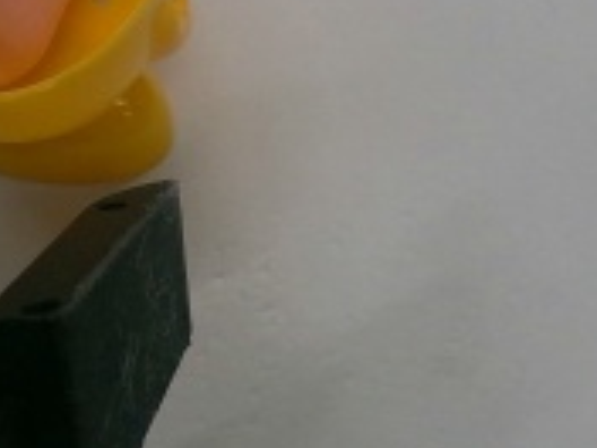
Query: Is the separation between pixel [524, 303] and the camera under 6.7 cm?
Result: nope
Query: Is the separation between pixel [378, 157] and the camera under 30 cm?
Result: yep
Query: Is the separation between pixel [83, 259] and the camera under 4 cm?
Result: nope
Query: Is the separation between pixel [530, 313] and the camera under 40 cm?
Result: yep
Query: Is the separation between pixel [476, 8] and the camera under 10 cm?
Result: nope
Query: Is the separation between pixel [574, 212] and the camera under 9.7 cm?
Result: nope
